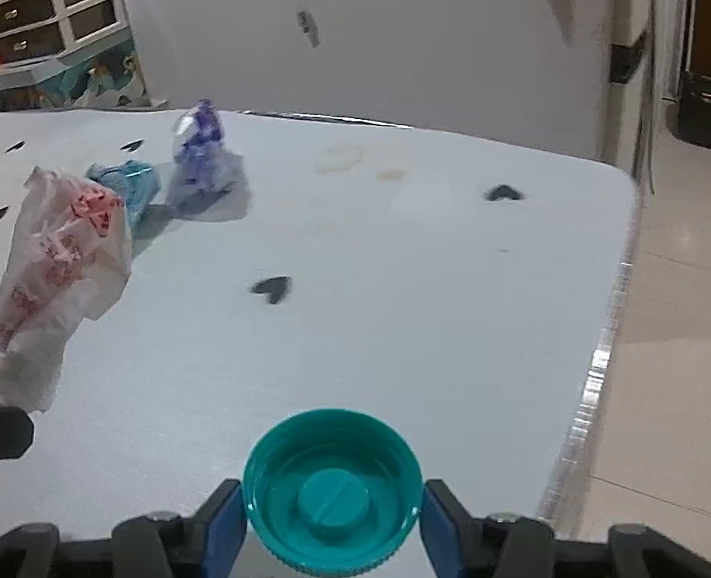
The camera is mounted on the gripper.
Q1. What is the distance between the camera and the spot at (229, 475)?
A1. About 27.2 cm from the camera.

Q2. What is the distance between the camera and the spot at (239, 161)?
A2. About 53.9 cm from the camera.

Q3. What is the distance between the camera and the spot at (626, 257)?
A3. About 36.4 cm from the camera.

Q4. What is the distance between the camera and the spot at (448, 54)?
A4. About 100.2 cm from the camera.

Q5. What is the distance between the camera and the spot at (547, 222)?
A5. About 40.2 cm from the camera.

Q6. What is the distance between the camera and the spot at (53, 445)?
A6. About 29.9 cm from the camera.

